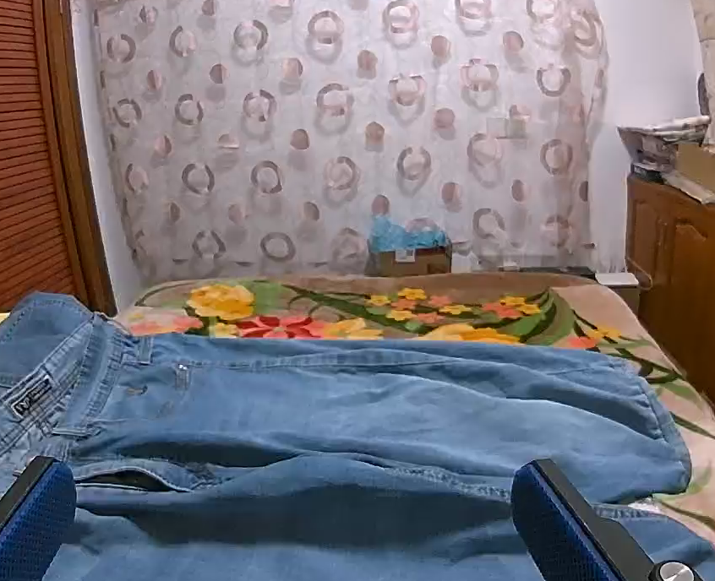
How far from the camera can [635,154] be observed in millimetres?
1938

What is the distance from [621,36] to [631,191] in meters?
0.634

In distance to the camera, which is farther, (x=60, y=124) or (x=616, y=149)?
(x=616, y=149)

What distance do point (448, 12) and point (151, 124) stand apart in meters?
1.322

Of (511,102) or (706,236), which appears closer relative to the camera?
(706,236)

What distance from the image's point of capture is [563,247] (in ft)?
6.792

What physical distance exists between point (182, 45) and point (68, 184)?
101.8 centimetres

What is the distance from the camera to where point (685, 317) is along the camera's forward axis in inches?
60.76

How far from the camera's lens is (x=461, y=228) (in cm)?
211.0

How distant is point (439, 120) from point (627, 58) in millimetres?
850

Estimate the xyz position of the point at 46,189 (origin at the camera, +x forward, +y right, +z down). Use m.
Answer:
(1.258, -0.816, -0.286)

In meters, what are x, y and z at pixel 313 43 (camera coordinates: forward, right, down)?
(2.000, -0.147, -0.987)

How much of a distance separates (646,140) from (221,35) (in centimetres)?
173.6

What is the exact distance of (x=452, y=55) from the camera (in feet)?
6.431

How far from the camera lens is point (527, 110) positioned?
1.973 m

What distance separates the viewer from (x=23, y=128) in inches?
44.77

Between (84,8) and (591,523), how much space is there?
267.8cm

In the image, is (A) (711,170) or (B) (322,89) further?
(B) (322,89)

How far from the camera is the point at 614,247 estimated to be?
204.1 centimetres

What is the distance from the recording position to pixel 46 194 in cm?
125.7

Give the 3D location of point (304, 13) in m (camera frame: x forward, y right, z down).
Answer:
(1.971, -0.178, -1.114)
